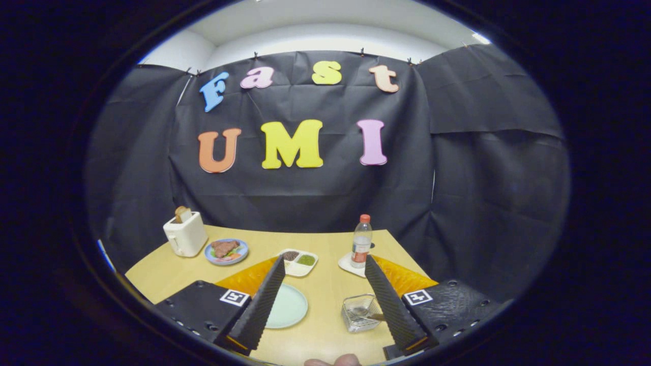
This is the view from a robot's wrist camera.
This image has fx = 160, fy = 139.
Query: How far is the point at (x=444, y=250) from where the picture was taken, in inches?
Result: 29.7 inches
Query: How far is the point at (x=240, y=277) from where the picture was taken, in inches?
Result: 3.5 inches
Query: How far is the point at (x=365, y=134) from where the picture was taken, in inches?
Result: 35.5 inches
